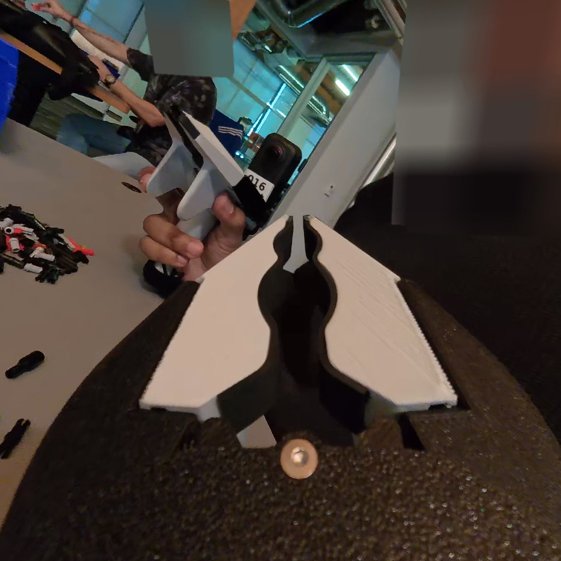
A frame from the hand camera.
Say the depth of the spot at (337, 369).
7.2 cm

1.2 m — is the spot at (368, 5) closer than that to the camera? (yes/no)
no

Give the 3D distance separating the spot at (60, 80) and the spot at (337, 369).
169.8 cm

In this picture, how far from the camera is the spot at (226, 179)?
24.7 cm

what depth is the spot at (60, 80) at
127.6 cm

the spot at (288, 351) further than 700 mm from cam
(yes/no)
no

